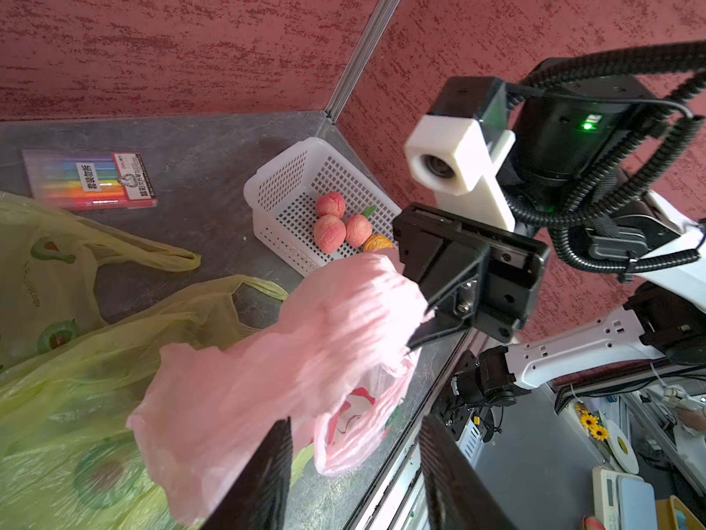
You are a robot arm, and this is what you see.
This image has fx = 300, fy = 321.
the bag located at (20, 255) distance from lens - 32.8 centimetres
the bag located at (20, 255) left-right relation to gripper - Left
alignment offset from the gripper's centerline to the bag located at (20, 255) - 37.1 centimetres left and 5.2 centimetres down
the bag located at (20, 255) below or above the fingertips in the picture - Above
